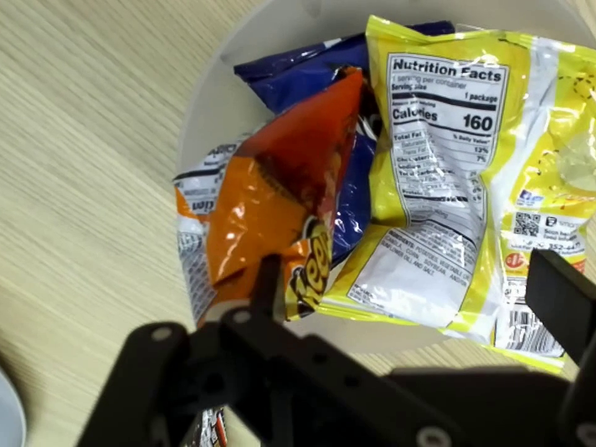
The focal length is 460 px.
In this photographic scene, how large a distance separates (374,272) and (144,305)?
0.641ft

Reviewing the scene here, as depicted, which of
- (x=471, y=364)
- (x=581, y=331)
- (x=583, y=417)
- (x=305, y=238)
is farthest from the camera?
(x=471, y=364)

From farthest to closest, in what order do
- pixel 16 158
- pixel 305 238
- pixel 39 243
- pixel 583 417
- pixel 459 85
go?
pixel 39 243
pixel 16 158
pixel 459 85
pixel 305 238
pixel 583 417

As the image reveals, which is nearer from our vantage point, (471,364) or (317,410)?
(317,410)

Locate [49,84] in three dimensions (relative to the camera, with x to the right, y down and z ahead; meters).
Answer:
(-0.136, -0.076, 0.257)

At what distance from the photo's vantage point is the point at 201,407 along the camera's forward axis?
11.8 centimetres

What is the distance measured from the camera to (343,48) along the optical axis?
0.195 meters

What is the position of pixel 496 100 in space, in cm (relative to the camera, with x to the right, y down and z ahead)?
(8.2, -5.1, 18.4)

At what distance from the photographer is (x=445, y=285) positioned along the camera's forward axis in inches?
8.33

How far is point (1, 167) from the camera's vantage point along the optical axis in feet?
0.921

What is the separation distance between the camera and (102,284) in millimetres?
326

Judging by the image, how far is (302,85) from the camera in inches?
7.86

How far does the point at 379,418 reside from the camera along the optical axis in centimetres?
7.3

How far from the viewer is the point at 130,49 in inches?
9.81

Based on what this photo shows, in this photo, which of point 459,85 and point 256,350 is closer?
point 256,350

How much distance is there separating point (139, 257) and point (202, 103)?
0.122 meters

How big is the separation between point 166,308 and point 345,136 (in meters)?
0.221

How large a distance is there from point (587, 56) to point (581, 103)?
1.8cm

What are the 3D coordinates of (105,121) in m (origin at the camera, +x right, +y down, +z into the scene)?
(-0.111, -0.059, 0.268)

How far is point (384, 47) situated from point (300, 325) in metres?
0.178

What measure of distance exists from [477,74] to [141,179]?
20.2 centimetres

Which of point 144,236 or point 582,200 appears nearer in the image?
point 582,200

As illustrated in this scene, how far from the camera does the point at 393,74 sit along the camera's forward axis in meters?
0.188
